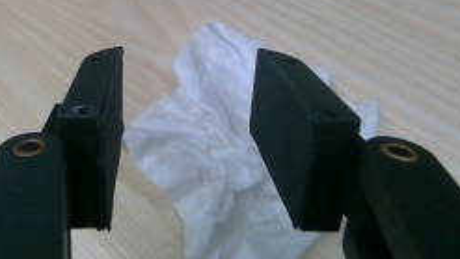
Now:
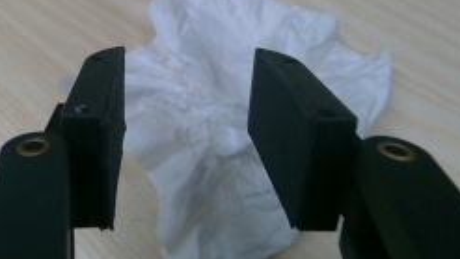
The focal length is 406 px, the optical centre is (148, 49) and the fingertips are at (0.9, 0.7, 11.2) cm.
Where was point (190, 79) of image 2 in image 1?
[209, 124]
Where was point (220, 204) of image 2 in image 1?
[236, 231]
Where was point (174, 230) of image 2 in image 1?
[199, 251]
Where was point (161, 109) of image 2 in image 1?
[185, 150]
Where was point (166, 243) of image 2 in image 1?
out of view
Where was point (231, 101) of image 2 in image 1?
[244, 144]
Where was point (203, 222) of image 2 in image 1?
[223, 246]
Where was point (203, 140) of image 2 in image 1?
[221, 176]
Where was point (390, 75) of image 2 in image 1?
[377, 120]
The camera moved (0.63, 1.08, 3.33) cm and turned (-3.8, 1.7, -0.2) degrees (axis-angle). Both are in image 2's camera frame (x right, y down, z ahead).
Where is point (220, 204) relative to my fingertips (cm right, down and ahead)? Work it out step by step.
Same point in image 1: (236, 231)
Lens distortion: small
With the camera's turn undone = (236, 231) rotated by (3.8, -1.7, 0.2) degrees = (221, 199)
Shift in y = 199 - 204 = -5 px, too small to triangulate
Estimated depth ≈ 13.0 cm
Right of the camera = (x - centre x) · depth / focal length = (220 - 148) · 13.0 / 406 = 2.3 cm
Down from the camera = (y - centre y) · depth / focal length = (204 - 49) · 13.0 / 406 = 5.0 cm
From the fingertips = (right, down, depth) - fingertips = (2.3, 5.0, 13.0) - (0.9, 0.7, 11.2) = (1.4, 4.3, 1.8) cm
Is that point where the fingertips would close? no
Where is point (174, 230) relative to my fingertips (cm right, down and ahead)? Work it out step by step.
Same point in image 1: (199, 251)
Lens distortion: small, but the point shifts too little to triangulate reliably
Estimated depth ≈ 13.0 cm
Right of the camera = (x - centre x) · depth / focal length = (174 - 148) · 13.0 / 406 = 0.8 cm
Down from the camera = (y - centre y) · depth / focal length = (230 - 49) · 13.0 / 406 = 5.8 cm
From the fingertips = (right, down, depth) - fingertips = (0.8, 5.8, 13.0) - (0.9, 0.7, 11.2) = (-0.1, 5.1, 1.8) cm
Is that point where the fingertips would close? no
